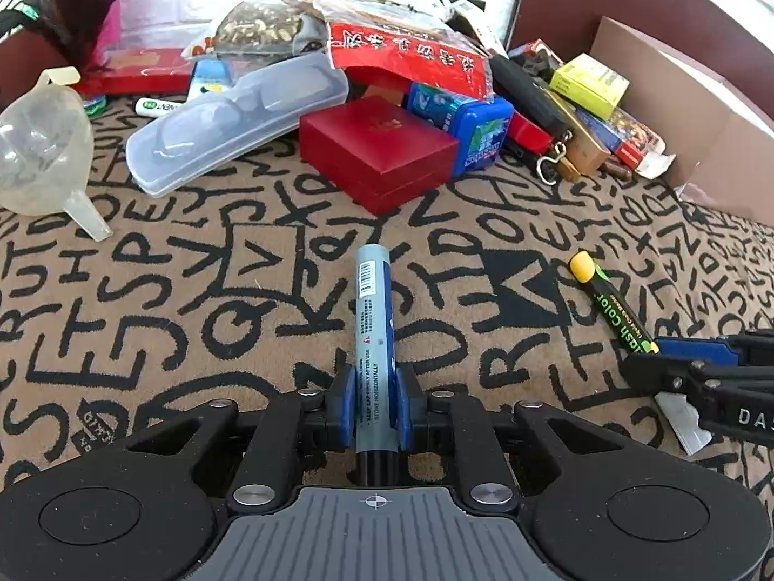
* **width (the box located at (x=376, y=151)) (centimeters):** 9.8
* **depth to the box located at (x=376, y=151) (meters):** 0.224
